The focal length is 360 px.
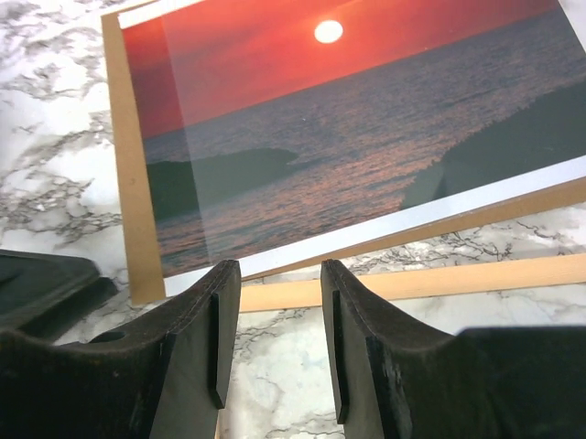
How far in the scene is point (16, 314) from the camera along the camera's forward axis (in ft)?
0.617

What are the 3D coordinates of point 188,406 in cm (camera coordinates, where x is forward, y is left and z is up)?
(7.7, 2.3, -4.0)

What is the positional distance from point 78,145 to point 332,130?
24.9 cm

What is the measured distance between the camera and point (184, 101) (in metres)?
0.342

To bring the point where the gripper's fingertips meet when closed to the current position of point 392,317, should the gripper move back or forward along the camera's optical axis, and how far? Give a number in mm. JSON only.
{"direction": "back", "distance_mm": 65}

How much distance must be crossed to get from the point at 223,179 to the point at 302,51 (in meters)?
0.143

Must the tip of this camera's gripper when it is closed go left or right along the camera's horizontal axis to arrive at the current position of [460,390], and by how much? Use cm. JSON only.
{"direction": "right", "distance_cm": 2.2}

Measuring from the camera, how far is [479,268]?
0.866 ft

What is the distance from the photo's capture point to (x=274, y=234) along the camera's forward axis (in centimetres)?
30.2

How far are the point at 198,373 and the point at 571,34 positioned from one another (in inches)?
15.70

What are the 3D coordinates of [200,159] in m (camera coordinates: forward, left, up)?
(0.326, 0.087, 0.056)

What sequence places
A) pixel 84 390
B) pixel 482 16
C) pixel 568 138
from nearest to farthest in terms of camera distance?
pixel 84 390
pixel 568 138
pixel 482 16

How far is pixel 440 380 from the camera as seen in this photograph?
39 millimetres

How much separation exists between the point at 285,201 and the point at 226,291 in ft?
0.641

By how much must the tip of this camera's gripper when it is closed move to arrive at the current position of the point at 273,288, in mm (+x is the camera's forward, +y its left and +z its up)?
(130, 11, -32)

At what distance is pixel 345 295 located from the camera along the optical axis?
0.100 metres

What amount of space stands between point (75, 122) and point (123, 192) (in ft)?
0.325

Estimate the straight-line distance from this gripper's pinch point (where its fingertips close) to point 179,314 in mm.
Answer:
65

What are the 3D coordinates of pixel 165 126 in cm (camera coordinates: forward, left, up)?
(33.8, 12.3, 9.0)

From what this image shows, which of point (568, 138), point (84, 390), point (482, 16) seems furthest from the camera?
point (482, 16)

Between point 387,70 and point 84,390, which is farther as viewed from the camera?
point 387,70

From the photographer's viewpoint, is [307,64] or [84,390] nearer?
[84,390]

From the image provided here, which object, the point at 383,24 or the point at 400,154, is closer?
the point at 400,154

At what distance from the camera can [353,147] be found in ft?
1.020

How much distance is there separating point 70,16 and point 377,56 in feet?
1.088

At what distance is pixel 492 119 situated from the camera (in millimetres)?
302

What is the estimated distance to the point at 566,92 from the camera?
0.299m
